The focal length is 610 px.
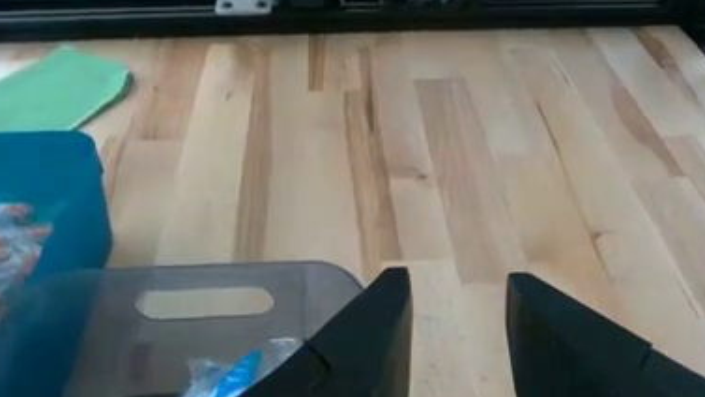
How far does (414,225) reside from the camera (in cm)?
37.9

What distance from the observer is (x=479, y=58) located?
1.718 feet

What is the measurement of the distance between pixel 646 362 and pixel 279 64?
19.02 inches

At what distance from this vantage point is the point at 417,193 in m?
0.399

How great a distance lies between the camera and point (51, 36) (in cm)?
55.2

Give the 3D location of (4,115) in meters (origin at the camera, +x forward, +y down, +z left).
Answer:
(0.471, -0.062, 0.258)

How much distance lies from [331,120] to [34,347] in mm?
263

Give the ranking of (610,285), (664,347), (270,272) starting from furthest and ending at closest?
(610,285) → (664,347) → (270,272)

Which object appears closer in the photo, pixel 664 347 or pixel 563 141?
pixel 664 347

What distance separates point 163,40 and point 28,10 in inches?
5.27

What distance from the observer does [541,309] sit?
0.086 m

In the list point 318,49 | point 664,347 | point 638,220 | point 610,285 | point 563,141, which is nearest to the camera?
point 664,347

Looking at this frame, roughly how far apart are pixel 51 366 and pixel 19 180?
0.422 ft

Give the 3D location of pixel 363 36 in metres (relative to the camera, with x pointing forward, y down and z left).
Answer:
(0.557, -0.149, -0.011)

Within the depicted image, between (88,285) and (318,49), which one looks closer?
(88,285)

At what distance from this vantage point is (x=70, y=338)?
298 mm

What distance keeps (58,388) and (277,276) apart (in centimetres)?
12.6

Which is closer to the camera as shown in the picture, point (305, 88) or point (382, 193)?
point (382, 193)

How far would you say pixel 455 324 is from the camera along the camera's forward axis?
323mm

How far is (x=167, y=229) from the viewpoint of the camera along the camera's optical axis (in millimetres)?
382

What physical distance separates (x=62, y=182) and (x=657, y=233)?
0.358 metres

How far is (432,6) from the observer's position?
554 mm

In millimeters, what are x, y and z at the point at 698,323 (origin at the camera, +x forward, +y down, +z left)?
(318, 68, -190)
